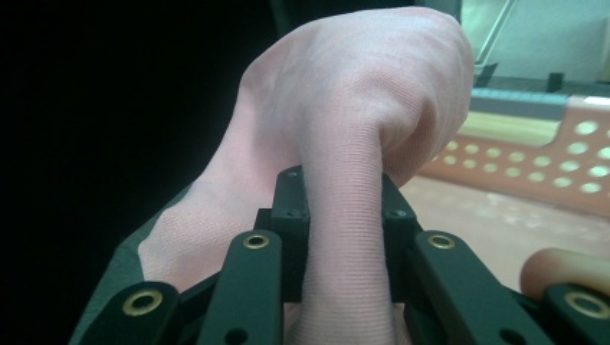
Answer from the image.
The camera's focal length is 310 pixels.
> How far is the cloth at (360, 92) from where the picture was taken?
3.4 inches
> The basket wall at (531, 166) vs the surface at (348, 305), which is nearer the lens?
The surface at (348, 305)
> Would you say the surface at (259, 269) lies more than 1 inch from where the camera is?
Yes
